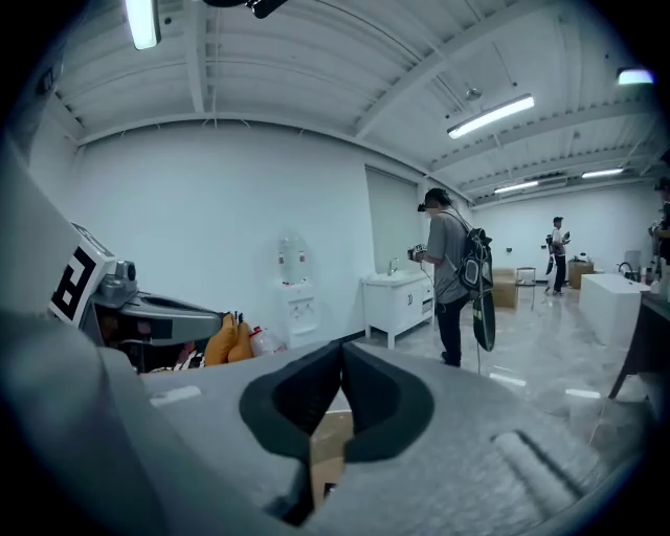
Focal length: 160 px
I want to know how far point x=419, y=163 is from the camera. Its depth is about 2.66 meters.
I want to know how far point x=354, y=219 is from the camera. Its depth is about 2.08 meters.
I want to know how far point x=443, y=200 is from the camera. Its depth is about 1.14 meters.
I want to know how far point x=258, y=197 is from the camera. Its depth is about 1.51 meters.
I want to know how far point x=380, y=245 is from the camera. Its depth is about 2.44 meters.
